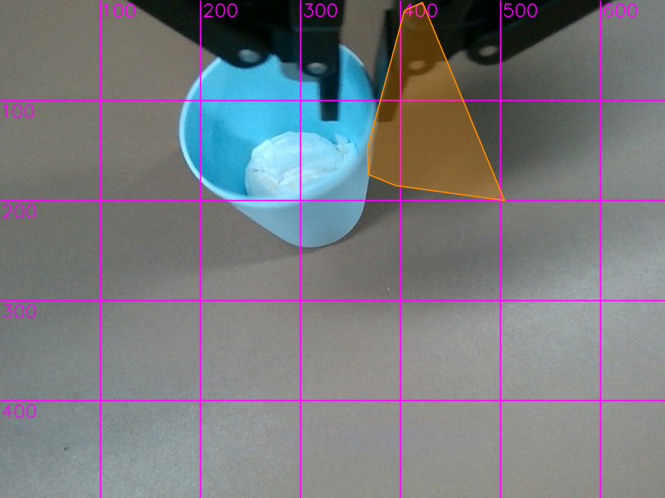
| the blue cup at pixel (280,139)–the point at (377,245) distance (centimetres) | 7.6 |
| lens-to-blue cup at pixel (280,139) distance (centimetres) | 19.1 |
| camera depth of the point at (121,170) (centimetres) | 23.0 |
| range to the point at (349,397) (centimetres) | 20.1 |
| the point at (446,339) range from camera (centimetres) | 20.4 |
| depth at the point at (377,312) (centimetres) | 21.1 |
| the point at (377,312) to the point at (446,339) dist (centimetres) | 3.7 |
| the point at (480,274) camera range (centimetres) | 21.2 |
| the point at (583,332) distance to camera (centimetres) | 20.1 |
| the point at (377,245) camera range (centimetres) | 22.0 |
